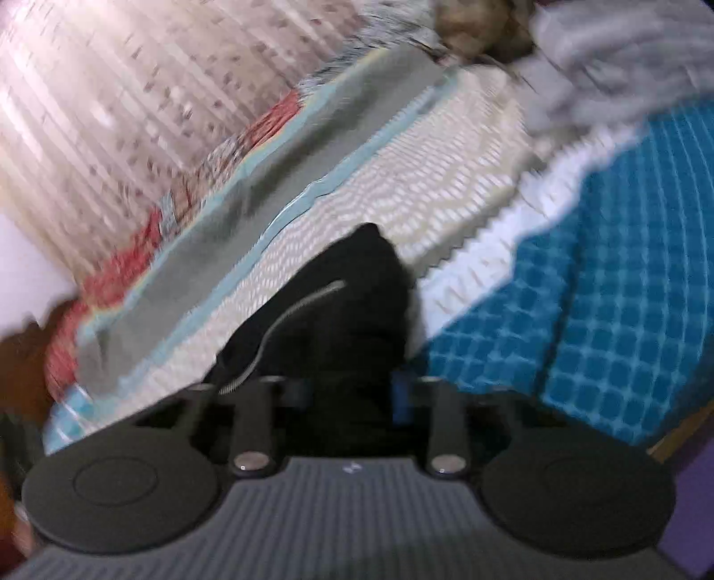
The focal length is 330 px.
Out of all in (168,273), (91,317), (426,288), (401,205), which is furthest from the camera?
(91,317)

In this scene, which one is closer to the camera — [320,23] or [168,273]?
[168,273]

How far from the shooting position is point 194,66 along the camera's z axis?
3.476 feet

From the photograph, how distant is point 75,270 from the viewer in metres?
1.35

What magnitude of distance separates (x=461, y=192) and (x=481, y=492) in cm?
21.0

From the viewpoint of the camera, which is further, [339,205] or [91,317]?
[91,317]

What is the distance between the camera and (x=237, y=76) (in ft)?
3.73

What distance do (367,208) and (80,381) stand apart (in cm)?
116.2

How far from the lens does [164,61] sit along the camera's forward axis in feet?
3.30

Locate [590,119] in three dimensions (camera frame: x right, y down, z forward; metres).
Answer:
(0.156, -0.109, 0.156)

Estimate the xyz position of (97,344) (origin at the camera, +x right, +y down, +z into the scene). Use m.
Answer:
(-0.832, 0.189, 0.859)

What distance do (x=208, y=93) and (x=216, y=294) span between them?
1.04 m

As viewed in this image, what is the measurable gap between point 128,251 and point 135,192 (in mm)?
308

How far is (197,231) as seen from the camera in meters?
0.75

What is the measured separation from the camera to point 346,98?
2.000 ft

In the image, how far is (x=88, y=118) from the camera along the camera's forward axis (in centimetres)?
101.9

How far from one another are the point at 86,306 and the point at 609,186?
1.51m

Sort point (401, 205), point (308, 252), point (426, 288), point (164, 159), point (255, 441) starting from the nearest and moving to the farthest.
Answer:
point (255, 441) → point (426, 288) → point (401, 205) → point (308, 252) → point (164, 159)

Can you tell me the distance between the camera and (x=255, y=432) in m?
0.07

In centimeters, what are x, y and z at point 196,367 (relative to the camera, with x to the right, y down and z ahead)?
(-22.6, 11.9, 44.4)

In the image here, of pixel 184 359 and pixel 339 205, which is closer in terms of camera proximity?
pixel 339 205

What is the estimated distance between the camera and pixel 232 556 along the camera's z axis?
0.108 feet
